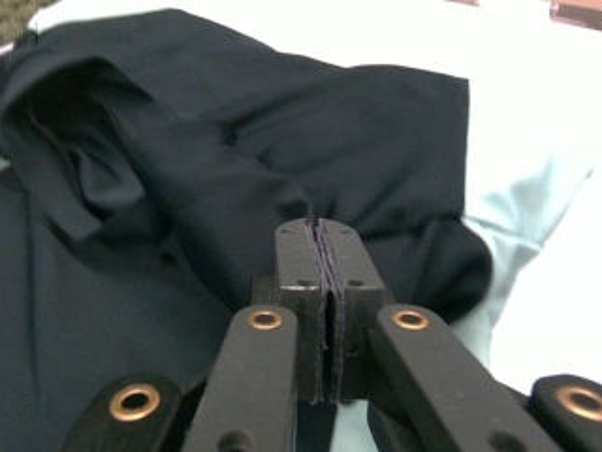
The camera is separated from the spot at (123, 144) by 7.3 inches.
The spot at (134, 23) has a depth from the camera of 10.4 inches.
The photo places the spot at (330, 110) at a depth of 8.5 inches.
